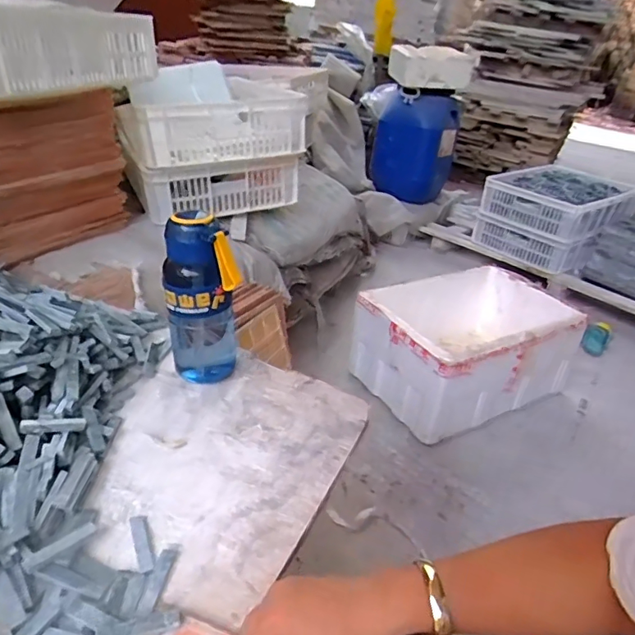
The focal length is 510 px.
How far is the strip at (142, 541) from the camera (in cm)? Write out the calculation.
Edges: (137, 516), (148, 572)
Actual size ~ 5.3 cm
Size in pixels = sqrt((148 - 137)**2 + (572 - 516)**2) = 57 px
Distance from the camera = focal length * actual size / size in pixels = 510 * 5.3 / 57 = 47.4 cm
